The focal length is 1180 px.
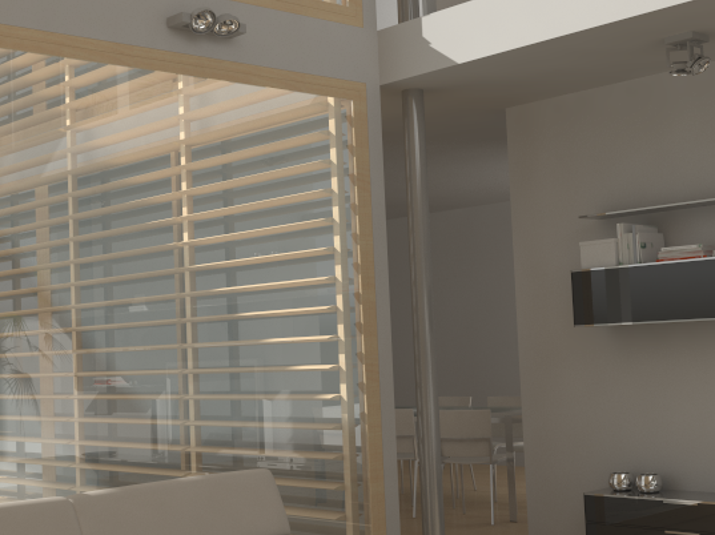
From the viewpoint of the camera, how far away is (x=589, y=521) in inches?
247

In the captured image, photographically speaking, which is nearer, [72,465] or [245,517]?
[245,517]

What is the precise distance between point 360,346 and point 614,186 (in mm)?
1714

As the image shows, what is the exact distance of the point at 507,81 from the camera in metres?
6.40

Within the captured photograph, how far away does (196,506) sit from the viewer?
437cm

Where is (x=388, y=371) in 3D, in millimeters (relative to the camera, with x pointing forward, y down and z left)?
(6240, 552, -163)

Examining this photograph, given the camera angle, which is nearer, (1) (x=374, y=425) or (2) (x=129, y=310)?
(2) (x=129, y=310)

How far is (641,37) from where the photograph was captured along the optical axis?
18.2 feet

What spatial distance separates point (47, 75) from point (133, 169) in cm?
55

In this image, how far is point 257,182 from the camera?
575cm

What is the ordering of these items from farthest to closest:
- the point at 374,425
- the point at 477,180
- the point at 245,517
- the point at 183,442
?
1. the point at 477,180
2. the point at 374,425
3. the point at 183,442
4. the point at 245,517

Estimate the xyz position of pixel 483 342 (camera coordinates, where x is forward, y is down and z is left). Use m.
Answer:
(12.30, 0.79, -1.32)

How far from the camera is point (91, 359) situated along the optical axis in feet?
16.7

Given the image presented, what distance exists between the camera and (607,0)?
5261 millimetres

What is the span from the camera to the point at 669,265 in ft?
19.5

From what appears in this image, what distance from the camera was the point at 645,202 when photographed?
639 cm

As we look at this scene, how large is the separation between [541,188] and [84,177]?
2.89m

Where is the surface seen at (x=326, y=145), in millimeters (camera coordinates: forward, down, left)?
(6075, -626, 156)

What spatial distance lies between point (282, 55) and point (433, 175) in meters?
4.12

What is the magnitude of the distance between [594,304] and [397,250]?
278 inches

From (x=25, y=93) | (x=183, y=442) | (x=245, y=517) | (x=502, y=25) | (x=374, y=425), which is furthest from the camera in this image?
(x=374, y=425)

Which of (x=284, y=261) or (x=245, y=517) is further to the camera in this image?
(x=284, y=261)

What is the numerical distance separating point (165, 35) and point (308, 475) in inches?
87.3
